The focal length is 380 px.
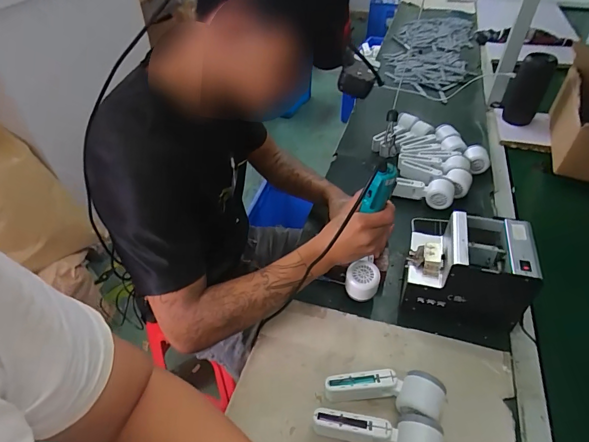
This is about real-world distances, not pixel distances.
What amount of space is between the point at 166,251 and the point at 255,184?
144.6 centimetres

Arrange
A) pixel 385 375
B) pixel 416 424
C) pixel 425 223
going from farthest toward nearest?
pixel 425 223, pixel 385 375, pixel 416 424

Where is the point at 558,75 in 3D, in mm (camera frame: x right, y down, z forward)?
(767, -424, 1093)

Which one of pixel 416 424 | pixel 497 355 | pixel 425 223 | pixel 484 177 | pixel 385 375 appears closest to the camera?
pixel 416 424

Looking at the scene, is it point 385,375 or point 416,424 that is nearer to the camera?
point 416,424

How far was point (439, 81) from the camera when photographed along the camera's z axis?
126.6 cm

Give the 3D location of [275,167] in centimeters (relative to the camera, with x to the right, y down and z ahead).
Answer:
(-4.4, -12.7, 88.6)

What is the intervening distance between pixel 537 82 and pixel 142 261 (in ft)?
3.48

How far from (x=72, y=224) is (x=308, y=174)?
108.0cm

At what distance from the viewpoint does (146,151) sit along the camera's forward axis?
0.51 m

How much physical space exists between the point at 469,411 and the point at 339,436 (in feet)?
0.62

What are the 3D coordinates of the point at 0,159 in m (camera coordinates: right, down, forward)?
(-0.961, -0.200, 1.228)

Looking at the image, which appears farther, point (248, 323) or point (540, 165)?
point (540, 165)

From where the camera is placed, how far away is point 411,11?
5.521 feet

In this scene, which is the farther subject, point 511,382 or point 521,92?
point 521,92

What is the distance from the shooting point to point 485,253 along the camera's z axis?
0.60 m

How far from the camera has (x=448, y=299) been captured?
1.985ft

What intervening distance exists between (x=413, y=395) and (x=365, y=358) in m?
0.10

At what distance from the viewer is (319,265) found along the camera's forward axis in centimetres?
59.1

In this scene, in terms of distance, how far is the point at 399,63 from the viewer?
139.4cm

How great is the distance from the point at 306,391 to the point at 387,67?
1.23 meters

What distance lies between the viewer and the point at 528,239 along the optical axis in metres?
0.58

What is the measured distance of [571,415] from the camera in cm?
89.6
